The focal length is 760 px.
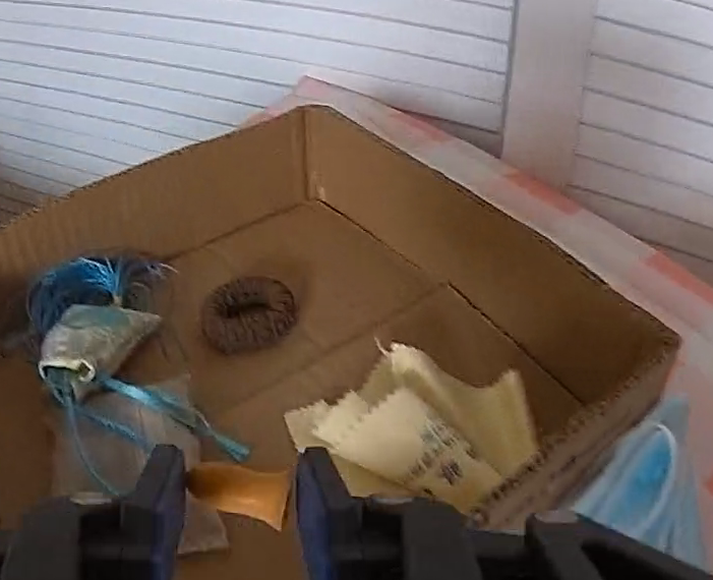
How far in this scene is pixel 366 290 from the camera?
0.390 metres

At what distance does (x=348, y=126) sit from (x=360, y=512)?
0.319m

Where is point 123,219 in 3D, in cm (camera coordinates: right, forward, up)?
(-11.9, 37.6, 3.7)

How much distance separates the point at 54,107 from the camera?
765mm

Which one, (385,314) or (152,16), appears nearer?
(385,314)

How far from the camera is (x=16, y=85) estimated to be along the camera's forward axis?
77.3 cm

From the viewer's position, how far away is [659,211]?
500 millimetres

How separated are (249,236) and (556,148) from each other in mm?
225

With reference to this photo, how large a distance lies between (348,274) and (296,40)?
0.275 metres

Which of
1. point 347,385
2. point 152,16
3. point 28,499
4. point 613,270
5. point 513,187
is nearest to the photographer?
point 28,499

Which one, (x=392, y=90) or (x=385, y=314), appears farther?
(x=392, y=90)

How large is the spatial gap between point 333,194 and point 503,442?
194 millimetres

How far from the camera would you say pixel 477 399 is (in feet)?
1.071

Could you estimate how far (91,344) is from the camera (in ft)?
1.008

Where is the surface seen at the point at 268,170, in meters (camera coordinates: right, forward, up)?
(-0.049, 0.424, 0.068)

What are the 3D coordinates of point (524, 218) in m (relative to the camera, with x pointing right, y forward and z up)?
(0.104, 0.461, 0.044)

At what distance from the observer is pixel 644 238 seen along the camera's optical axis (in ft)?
1.701

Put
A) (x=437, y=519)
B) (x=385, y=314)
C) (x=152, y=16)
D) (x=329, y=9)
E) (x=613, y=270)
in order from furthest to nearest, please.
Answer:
(x=152, y=16) > (x=329, y=9) > (x=613, y=270) > (x=385, y=314) > (x=437, y=519)

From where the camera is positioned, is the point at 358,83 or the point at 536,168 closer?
the point at 536,168

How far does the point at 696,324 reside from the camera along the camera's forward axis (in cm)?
39.0

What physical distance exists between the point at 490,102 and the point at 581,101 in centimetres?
8.6

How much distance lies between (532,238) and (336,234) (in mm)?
137

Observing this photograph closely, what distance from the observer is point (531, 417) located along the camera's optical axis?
0.321m
